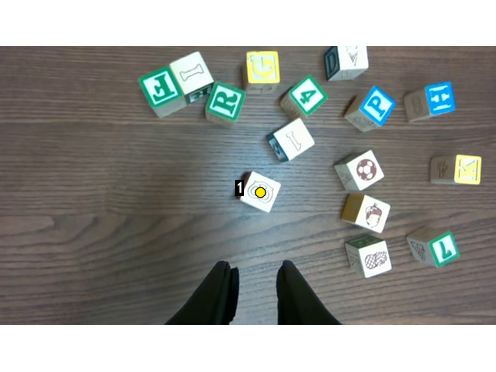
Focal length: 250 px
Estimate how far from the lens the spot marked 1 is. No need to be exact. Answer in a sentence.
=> From the viewpoint of this photo, the spot marked 1 is 9 inches away.
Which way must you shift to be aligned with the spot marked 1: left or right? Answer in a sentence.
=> Aligning the TCP with the spot marked 1 requires a shift to the right.
